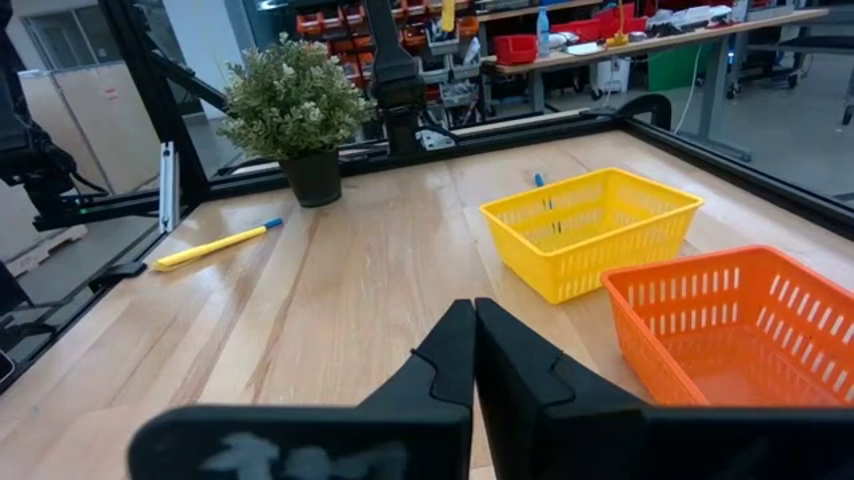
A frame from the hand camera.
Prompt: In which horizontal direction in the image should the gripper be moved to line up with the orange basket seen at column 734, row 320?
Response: Right

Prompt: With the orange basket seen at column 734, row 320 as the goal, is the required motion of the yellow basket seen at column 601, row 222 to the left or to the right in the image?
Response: Right

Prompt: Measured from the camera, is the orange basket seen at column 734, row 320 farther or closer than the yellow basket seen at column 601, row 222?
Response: Closer

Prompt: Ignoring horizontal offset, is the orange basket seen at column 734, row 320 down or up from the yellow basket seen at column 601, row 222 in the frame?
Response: Down

